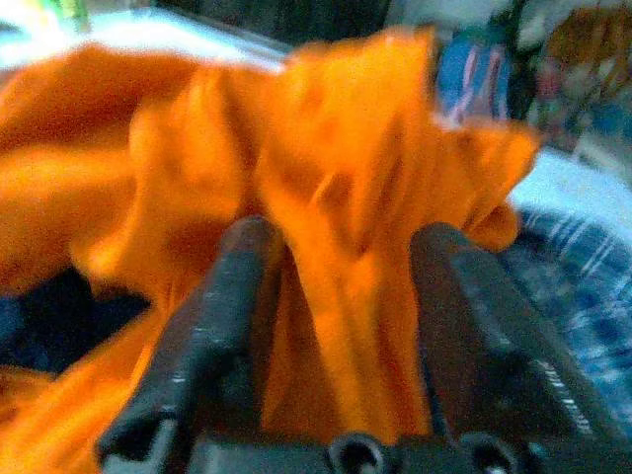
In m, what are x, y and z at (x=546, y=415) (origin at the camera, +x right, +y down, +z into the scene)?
(0.036, 0.028, 0.062)

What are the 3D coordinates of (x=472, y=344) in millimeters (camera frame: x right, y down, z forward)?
(26, 18, 65)

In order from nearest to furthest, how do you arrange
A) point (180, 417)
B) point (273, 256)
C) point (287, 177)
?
point (180, 417), point (273, 256), point (287, 177)

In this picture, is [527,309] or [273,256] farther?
[273,256]

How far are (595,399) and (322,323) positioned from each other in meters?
0.05

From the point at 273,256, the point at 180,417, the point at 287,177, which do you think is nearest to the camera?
the point at 180,417

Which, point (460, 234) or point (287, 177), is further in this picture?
point (287, 177)

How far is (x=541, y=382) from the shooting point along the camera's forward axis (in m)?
0.06

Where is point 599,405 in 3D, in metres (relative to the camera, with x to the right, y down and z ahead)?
(0.044, 0.026, 0.061)

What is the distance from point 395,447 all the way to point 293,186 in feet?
0.24

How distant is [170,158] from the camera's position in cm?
10.5

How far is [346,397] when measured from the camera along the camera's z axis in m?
0.09

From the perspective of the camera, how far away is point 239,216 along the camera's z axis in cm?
10.8

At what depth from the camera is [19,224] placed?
0.10 m

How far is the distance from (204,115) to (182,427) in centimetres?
8.2

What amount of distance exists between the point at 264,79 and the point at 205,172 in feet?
0.14

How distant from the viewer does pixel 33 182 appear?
0.10 metres

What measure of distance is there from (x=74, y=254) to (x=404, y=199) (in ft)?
0.30

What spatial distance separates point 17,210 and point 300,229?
69mm

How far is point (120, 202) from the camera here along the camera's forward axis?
3.97 inches

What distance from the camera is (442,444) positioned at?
57 millimetres

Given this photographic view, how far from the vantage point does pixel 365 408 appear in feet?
0.28
